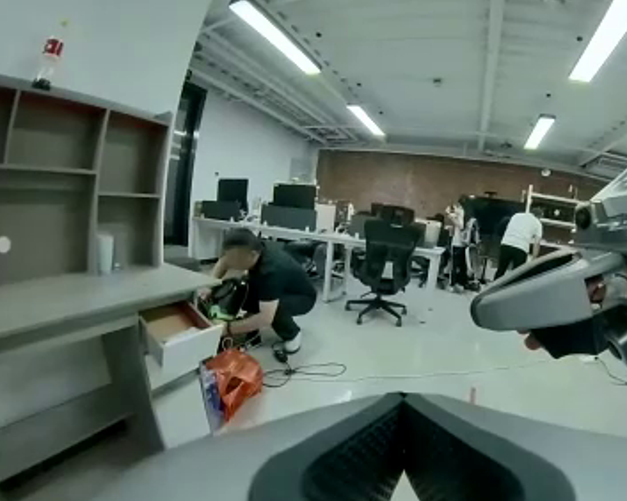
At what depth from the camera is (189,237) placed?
169.92 inches

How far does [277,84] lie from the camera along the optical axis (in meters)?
3.702

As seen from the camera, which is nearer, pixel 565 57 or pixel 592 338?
pixel 592 338

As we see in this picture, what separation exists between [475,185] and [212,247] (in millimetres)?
4723

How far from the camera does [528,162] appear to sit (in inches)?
146.26

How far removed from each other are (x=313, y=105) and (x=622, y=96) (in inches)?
176.00

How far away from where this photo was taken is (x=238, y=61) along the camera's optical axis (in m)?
3.103

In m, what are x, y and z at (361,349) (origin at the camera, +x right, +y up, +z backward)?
(0.346, -0.773, -2.004)

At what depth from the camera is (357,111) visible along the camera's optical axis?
3707 millimetres

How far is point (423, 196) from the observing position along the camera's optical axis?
4671mm

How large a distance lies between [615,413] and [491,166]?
446.5 centimetres

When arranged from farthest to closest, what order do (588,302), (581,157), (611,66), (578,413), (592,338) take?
1. (581,157)
2. (611,66)
3. (578,413)
4. (592,338)
5. (588,302)

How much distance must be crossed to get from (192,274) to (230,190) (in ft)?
10.340

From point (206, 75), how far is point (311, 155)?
9.425ft

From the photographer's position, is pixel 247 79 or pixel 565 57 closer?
pixel 565 57

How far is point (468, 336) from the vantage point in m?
2.144

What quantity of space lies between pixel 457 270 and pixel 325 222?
81.99 inches

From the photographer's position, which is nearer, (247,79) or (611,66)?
(611,66)

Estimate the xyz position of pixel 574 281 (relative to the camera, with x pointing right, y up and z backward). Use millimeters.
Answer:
(148, -17, -106)

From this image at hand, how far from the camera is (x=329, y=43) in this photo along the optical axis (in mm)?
2719

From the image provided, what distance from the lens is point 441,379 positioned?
152.6 centimetres

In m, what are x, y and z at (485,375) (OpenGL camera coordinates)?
(1.164, -0.909, -1.503)

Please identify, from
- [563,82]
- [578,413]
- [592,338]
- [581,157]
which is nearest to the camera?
[592,338]
